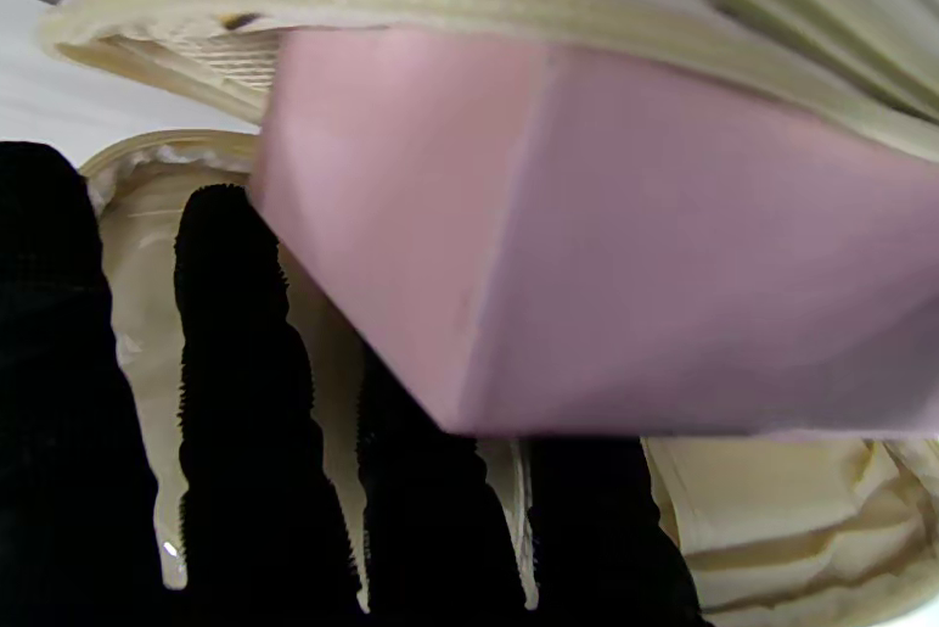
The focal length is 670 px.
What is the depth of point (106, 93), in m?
0.40
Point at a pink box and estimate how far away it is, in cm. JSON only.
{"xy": [623, 256], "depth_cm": 6.4}
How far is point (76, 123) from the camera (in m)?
0.38
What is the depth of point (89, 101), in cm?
38.8
